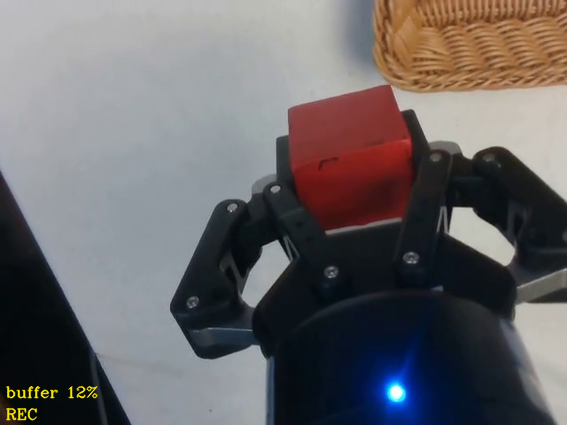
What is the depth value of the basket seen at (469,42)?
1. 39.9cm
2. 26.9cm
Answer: 1. 39.9cm
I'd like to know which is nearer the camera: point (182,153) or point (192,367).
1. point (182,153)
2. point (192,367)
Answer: 1. point (182,153)
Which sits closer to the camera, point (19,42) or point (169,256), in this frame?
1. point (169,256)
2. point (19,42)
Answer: 2. point (19,42)
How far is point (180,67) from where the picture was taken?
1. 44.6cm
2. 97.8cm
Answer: 1. 44.6cm
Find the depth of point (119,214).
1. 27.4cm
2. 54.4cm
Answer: 2. 54.4cm
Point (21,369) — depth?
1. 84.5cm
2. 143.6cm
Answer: 1. 84.5cm
